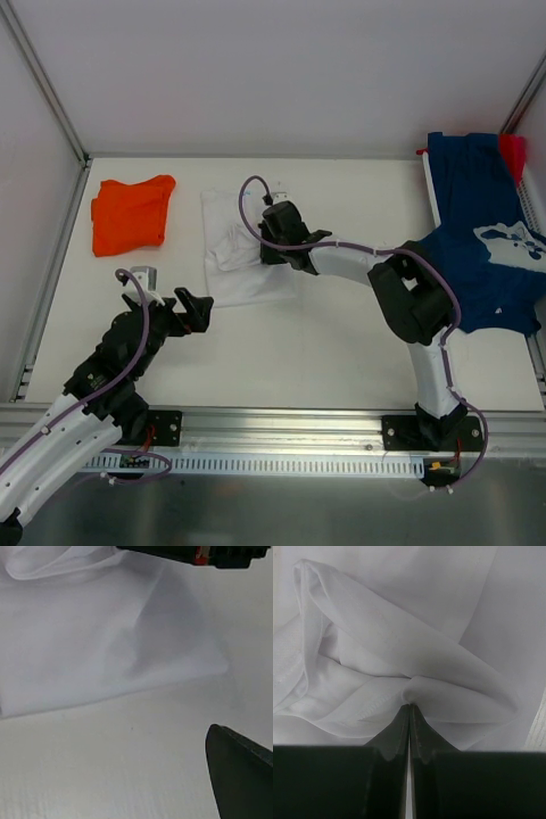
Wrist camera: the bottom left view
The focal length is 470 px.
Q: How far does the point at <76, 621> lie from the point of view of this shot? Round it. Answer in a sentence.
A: The depth is 34 centimeters.
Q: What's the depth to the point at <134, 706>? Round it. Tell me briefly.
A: Estimated at 34 centimeters.
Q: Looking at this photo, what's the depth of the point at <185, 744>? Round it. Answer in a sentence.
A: The depth is 35 centimeters.
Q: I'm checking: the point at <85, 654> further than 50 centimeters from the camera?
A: no
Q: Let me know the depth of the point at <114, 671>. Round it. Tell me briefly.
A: Close to 34 centimeters.
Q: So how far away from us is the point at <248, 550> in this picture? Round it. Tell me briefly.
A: 31 centimeters.
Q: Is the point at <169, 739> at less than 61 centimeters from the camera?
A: yes
